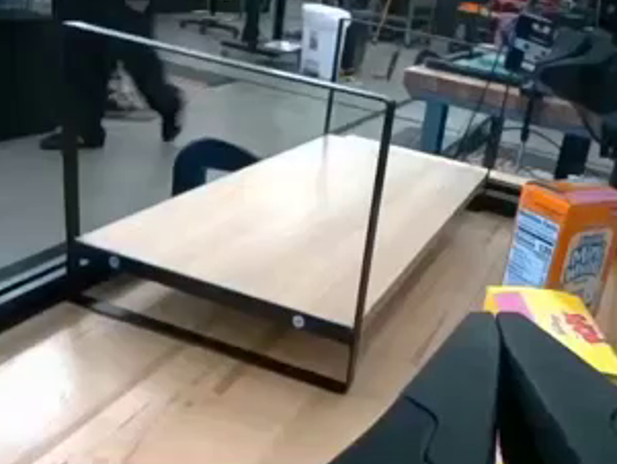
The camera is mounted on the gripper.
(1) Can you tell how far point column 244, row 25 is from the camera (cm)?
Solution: Approx. 407.2 cm.
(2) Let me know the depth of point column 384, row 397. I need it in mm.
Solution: Approx. 399 mm.
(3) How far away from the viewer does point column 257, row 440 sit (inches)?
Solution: Approx. 14.1 in.
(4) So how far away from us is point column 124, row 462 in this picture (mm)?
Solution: Approx. 337 mm.
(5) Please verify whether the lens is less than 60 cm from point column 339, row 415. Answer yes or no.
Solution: Yes.
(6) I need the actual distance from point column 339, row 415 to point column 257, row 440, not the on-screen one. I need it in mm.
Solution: Approx. 50 mm.
